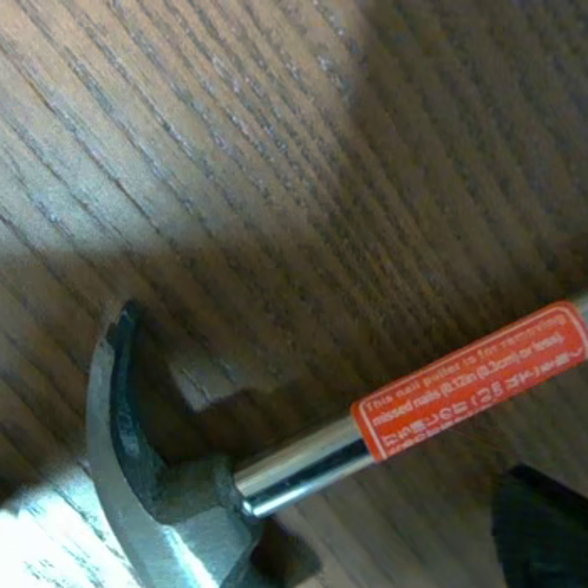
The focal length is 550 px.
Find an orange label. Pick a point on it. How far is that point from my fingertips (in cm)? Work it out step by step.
Where the fingertips would meet: pixel (233, 494), depth ~ 9.5 cm
Orange label: pixel (541, 345), depth ~ 7.8 cm
Forward = object depth - fingertip depth = 7.8 - 9.5 = -1.7 cm
Right of the fingertips ~ 4.4 cm
Down from the fingertips ~ -2.7 cm
Total distance = sqrt(forward**2 + right**2 + down**2) = sqrt((-1.7)**2 + 4.4**2 + (-2.7)**2) = 5.4 cm
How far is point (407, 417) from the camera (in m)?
0.080
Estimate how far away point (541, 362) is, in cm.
7.8
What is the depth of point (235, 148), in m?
0.082
